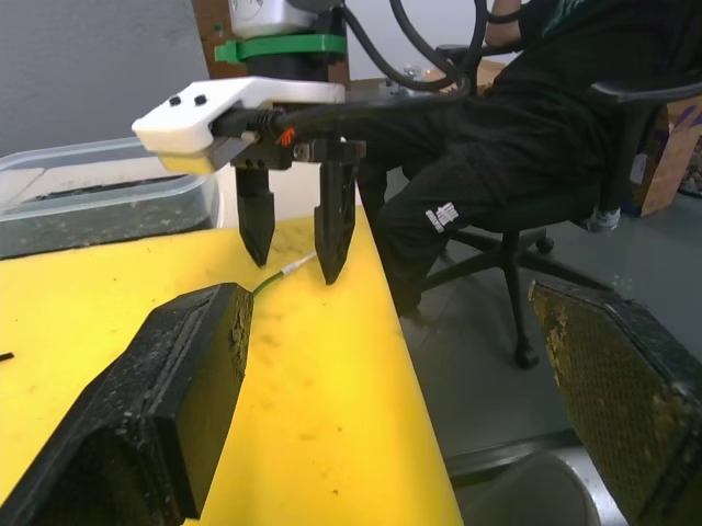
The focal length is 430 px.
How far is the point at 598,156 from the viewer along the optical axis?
2.965 feet

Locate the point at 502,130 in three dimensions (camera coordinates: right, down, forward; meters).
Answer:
(0.326, -0.284, 0.928)

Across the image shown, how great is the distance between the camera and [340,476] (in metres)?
0.180

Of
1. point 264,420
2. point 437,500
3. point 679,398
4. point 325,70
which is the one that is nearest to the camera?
point 679,398

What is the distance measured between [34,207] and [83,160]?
138 millimetres

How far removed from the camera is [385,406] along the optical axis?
20.7 centimetres

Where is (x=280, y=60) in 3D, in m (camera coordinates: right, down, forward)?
(-0.038, -0.108, 0.230)

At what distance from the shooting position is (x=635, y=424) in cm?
6.6

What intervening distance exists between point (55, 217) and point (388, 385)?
0.966 ft

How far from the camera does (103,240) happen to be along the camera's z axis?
35.8 centimetres

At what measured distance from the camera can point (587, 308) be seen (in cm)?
8.0

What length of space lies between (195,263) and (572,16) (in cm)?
100.0

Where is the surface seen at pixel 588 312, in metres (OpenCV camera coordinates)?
(0.044, 0.009, 0.079)

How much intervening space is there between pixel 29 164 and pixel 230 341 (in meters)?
0.481

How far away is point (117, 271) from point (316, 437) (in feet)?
0.684

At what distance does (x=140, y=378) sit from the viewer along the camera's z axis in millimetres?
61

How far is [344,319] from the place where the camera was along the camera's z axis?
256 millimetres

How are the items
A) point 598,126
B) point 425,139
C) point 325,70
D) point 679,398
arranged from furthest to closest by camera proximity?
point 425,139 > point 598,126 > point 325,70 > point 679,398

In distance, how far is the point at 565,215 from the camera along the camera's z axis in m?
0.947

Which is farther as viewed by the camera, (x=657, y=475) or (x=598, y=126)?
(x=598, y=126)

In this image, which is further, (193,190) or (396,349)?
(193,190)

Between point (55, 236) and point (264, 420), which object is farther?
point (55, 236)
